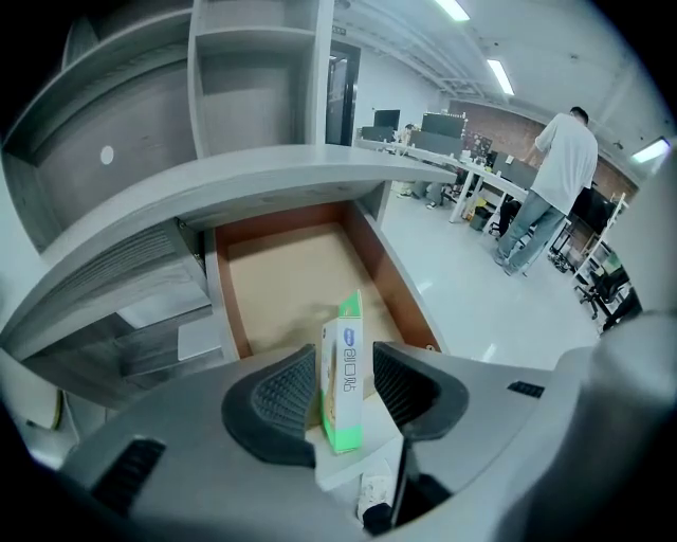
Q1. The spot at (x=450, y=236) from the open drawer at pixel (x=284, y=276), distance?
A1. Just about 189.4 cm.

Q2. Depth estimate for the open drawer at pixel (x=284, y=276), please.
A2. I'd estimate 19.8 cm.

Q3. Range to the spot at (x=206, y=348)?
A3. Around 35.4 cm.

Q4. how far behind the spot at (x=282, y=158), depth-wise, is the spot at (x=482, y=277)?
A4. Around 98.7 cm, I think.

